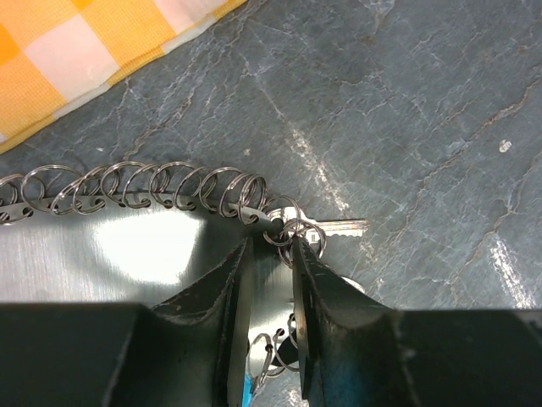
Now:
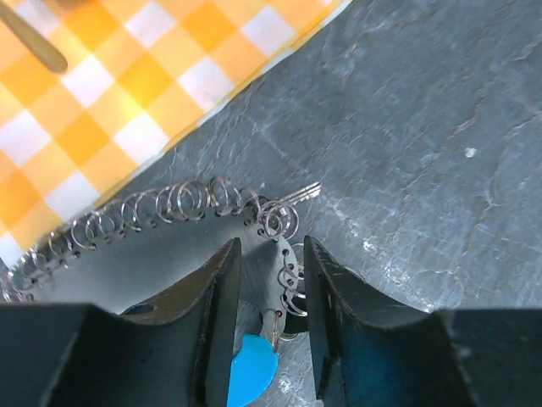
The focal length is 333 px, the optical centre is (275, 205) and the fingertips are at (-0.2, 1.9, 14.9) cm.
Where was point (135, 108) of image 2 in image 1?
[65, 7]
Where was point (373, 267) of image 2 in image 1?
[366, 269]
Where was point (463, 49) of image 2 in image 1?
[534, 6]
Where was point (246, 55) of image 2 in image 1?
out of view
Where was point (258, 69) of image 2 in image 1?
out of view
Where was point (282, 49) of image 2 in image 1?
out of view
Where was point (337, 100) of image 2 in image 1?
[363, 48]
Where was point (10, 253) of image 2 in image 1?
out of view
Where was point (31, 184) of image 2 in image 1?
out of view
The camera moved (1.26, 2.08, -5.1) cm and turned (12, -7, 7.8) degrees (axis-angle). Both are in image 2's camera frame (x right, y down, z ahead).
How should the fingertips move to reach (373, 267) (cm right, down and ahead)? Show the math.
Same point in image 1: (366, 269)
Lens distortion: small
Corrected for the turn = (366, 269) rotated by (-12, 7, -7.8) degrees = (433, 332)
Disparity in y = 332 - 267 = 65 px
Pixels from centre = 332 - 205 = 127 px
Depth = (focal length × move down - pixels from centre × move ahead) / disparity = (333 × 2.08 - 127 × (-5.1)) / 65 = (692.64 - (-647.7)) / 65 = 1340.34 / 65 = 20.6 cm
Right of the camera = (x - centre x) × depth / focal length = (373 - 275) × 20.6 / 333 = 6.1 cm
Down from the camera = (y - centre y) × depth / focal length = (267 - 205) × 20.6 / 333 = 3.8 cm
Offset = (right, down, depth) - fingertips = (6.1, 3.8, 20.6) - (-0.2, 1.9, 14.9) = (6.3, 1.9, 5.7) cm
Would closing now pinch that exact spot? no
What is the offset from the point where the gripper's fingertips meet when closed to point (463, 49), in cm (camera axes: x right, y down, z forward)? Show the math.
Same point in image 1: (534, 6)
Lens distortion: small
Corrected for the turn = (534, 6) rotated by (-12, 7, -7.8) degrees = (546, 43)
Disparity in x = 546 - 463 = 83 px
Pixels from centre = 546 - 275 = 271 px
Depth = (focal length × move right - pixels from centre × move ahead) / disparity = (333 × 1.26 - 271 × (-5.1)) / 83 = (419.58 - (-1382.1)) / 83 = 1801.68 / 83 = 21.7 cm
Right of the camera ≈ 12.4 cm
Down from the camera ≈ -10.3 cm
Offset = (right, down, depth) - fingertips = (12.4, -10.3, 21.7) - (-0.2, 1.9, 14.9) = (12.6, -12.2, 6.8) cm
Would closing now pinch that exact spot? no
